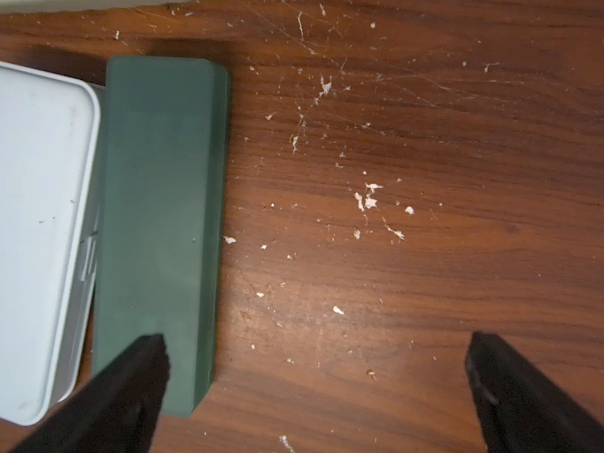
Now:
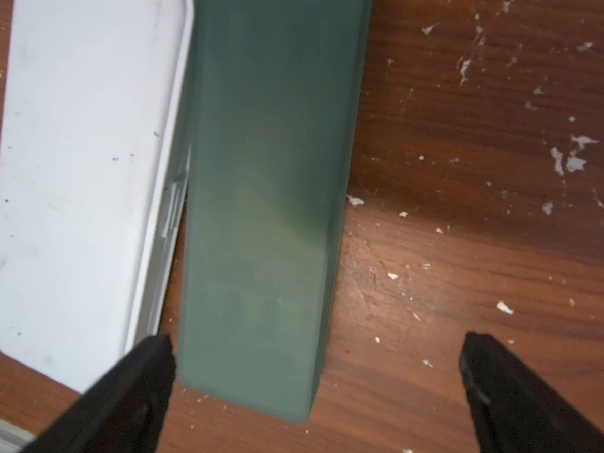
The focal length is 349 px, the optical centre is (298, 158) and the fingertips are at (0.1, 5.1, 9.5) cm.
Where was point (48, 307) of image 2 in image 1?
out of view
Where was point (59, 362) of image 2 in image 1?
out of view
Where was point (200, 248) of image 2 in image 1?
[109, 286]
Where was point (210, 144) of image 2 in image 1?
[116, 206]
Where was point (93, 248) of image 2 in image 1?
[23, 294]
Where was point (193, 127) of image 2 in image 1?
[102, 195]
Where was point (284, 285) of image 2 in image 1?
[172, 308]
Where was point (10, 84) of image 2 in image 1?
out of view
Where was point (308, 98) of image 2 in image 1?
[182, 170]
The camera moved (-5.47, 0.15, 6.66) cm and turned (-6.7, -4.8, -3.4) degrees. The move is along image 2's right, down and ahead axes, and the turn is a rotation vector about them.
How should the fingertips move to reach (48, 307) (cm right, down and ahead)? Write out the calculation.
In image 1: out of view, so can't triangulate
Depth ~ 17.4 cm
Right of the camera ~ -12.6 cm
Down from the camera ~ 7.0 cm
From the fingertips = (right, down, depth) - fingertips = (-12.6, 7.0, 17.4) - (0.1, 5.1, 9.5) = (-12.7, 1.9, 7.9) cm
Is that point where the fingertips would close? no
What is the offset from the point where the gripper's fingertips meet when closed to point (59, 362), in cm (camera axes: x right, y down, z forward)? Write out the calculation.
In image 1: out of view, so can't triangulate
Depth ~ 17.5 cm
Right of the camera ~ -12.1 cm
Down from the camera ~ 9.6 cm
From the fingertips = (right, down, depth) - fingertips = (-12.1, 9.6, 17.5) - (0.1, 5.1, 9.5) = (-12.2, 4.5, 8.0) cm
Is that point where the fingertips would close? no
